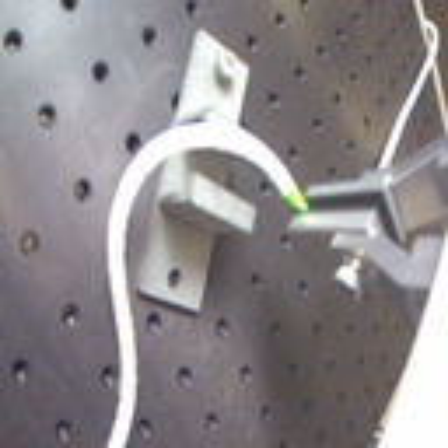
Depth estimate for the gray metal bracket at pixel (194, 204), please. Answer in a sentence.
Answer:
That's 12.5 centimetres.
